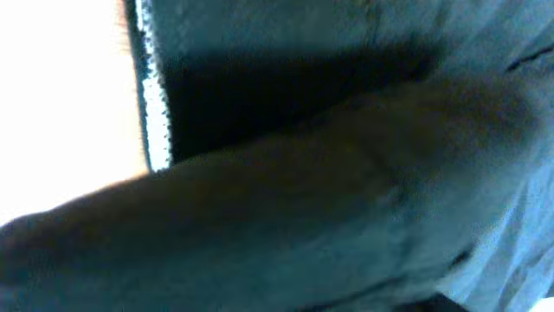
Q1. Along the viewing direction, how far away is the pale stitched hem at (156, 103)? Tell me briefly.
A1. The camera is 2.6 inches from the pale stitched hem at (156, 103).

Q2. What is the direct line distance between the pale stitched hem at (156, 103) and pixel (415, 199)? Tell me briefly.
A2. It's about 3.0 inches.

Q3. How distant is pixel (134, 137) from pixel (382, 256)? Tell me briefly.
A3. My estimate is 2.9 inches.

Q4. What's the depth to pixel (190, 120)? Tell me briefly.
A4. Close to 2.8 inches.

